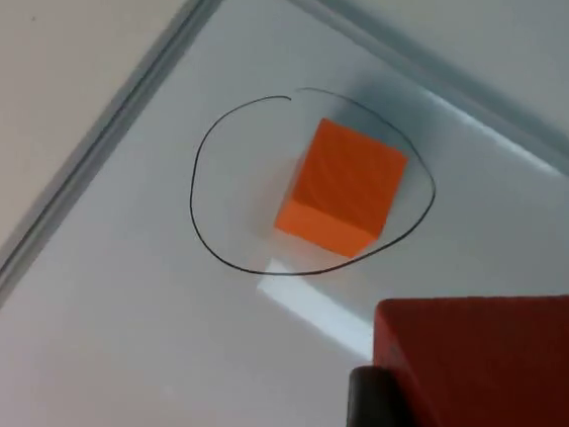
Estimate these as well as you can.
Question: Does the point at (64, 242) lie farther from the camera than the point at (483, 4)? True or false?
Answer: False

Question: Seen from the camera, which is farther off, the point at (491, 136) or the point at (312, 162)?
Answer: The point at (491, 136)

Question: So how far away from us is the point at (338, 172) in this picture? Round it.
Answer: 31 cm

Question: Give me the depth of the point at (281, 333). Round it.
Answer: 34 cm

